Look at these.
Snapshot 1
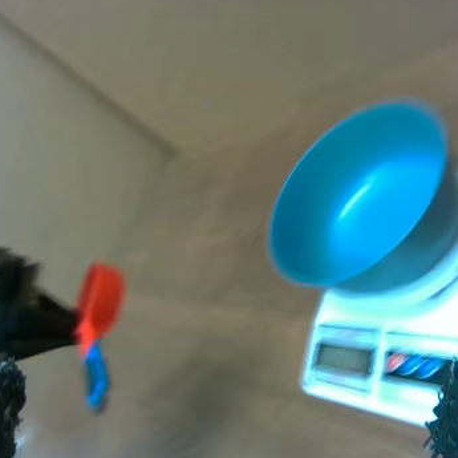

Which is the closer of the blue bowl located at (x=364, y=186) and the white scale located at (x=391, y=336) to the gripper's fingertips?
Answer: the white scale
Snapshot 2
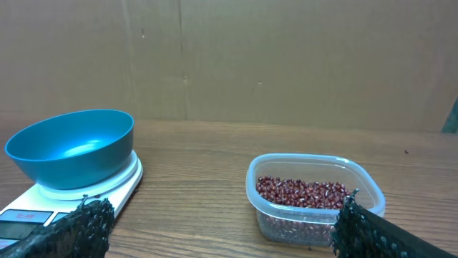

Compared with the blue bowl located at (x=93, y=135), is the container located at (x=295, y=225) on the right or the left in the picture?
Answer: right
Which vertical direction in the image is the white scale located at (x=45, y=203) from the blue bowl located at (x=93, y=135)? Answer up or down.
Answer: down
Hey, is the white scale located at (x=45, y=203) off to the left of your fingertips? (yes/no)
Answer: yes
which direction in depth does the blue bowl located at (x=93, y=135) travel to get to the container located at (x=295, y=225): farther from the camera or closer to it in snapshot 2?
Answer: closer
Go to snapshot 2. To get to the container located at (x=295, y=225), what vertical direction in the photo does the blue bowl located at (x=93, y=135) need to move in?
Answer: down
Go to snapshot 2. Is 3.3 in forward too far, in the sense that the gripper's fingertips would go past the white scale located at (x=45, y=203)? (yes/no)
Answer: no
